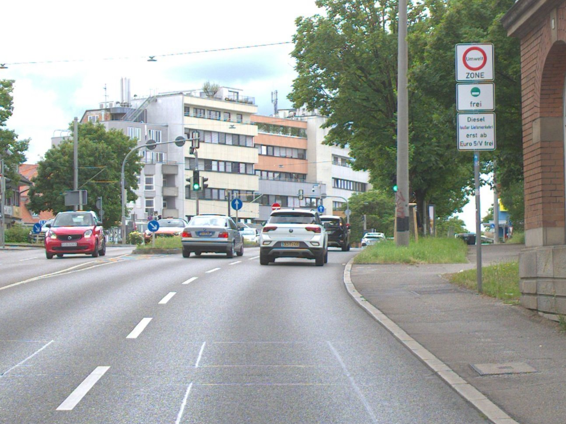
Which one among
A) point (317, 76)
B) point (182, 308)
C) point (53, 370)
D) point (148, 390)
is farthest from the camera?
point (317, 76)

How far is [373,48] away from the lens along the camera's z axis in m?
56.6

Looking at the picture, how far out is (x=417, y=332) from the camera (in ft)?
57.5

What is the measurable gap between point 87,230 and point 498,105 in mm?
27382

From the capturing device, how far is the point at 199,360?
14.8m

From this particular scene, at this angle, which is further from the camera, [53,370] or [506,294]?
[506,294]

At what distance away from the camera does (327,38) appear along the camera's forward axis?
54.6 meters

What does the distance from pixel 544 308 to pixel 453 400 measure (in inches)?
312

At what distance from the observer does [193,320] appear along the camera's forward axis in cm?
1983

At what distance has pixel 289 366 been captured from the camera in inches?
562

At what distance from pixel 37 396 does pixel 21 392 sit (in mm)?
238

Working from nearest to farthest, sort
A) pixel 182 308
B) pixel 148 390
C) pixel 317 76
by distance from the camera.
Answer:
pixel 148 390 → pixel 182 308 → pixel 317 76

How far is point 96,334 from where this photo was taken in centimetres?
1762

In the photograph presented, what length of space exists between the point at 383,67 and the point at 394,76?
1114 mm

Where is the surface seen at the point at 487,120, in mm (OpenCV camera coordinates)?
(3221, -1427, 23567)

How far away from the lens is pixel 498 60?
77.3ft

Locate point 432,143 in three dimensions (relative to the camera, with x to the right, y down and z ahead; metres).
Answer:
(5.45, -2.46, 54.46)

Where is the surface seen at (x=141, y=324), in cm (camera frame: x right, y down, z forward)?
(-178, 141, 1885)

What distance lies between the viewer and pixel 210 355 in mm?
15228

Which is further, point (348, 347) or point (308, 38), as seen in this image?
point (308, 38)

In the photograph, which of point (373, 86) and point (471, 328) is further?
point (373, 86)

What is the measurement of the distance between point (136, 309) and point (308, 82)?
1391 inches

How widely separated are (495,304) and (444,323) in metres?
3.07
